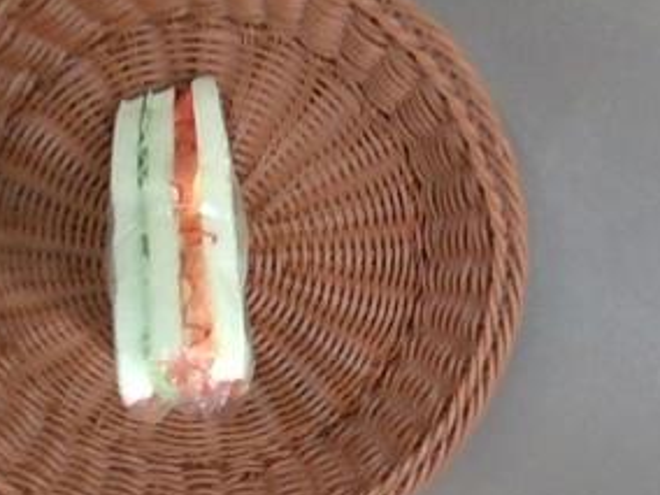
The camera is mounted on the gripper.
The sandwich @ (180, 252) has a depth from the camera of 352 mm.
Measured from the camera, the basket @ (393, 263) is 443 mm away.
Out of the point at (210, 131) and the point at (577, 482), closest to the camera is the point at (210, 131).
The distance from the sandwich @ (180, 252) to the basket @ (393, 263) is 128 mm.
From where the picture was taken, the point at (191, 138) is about 386 mm away.
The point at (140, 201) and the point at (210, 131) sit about 45 mm from each other.
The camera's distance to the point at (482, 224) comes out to 407 mm.
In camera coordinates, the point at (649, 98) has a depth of 450 mm.
